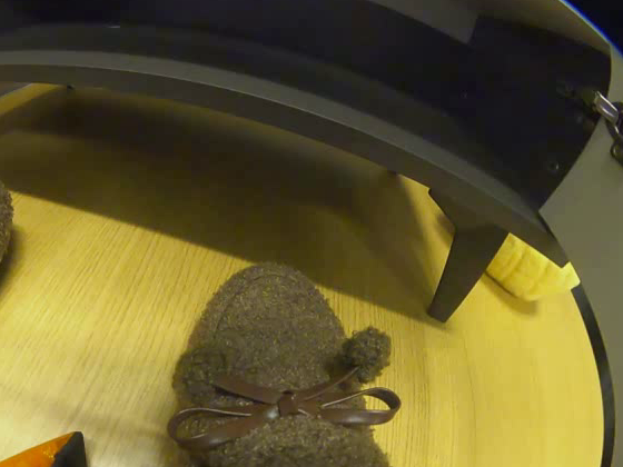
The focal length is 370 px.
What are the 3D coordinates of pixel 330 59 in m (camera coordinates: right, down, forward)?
(0.043, -0.223, 0.364)

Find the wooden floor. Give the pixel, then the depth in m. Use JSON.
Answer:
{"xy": [86, 296], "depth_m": 0.156}

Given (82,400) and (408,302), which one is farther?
(408,302)

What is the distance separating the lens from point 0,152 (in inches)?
8.38

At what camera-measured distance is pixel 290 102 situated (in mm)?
160

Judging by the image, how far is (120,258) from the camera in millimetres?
185

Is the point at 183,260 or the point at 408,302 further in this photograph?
the point at 408,302

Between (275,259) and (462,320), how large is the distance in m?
0.179

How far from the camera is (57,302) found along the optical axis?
14.4 cm

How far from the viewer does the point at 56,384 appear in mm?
113

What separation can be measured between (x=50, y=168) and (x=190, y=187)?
118 millimetres

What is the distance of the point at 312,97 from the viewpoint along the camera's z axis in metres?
0.182

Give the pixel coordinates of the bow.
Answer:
(285,405)

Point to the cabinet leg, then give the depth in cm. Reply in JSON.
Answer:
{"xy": [463, 259], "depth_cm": 24.5}

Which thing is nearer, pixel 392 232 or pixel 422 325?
pixel 422 325

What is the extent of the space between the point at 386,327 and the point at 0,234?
249 mm

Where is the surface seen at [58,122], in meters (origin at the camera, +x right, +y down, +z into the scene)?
(-0.238, -0.144, 0.278)

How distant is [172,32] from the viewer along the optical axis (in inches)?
10.53

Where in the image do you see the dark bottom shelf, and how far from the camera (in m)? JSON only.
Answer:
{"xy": [240, 97], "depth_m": 0.152}

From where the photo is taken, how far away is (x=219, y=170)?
302 millimetres

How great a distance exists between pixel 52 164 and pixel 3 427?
23.3 centimetres
